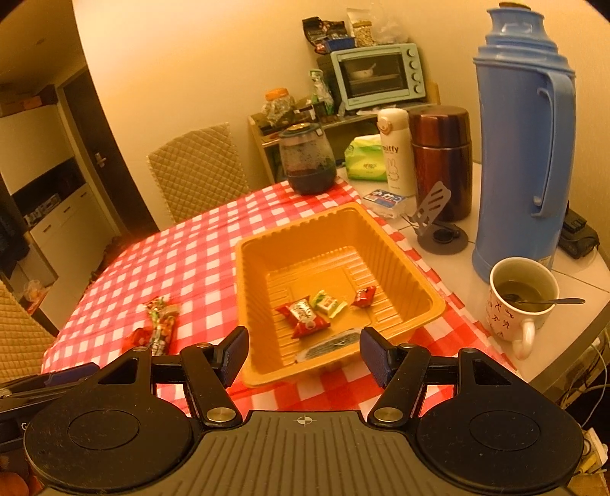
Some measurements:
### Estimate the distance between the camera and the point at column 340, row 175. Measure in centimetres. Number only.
75.0

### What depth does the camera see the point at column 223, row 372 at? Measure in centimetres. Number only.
9.0

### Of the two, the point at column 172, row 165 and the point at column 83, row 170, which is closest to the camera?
point at column 172, row 165

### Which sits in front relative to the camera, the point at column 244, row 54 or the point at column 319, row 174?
point at column 319, row 174

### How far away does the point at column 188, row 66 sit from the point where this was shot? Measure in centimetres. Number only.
112.8

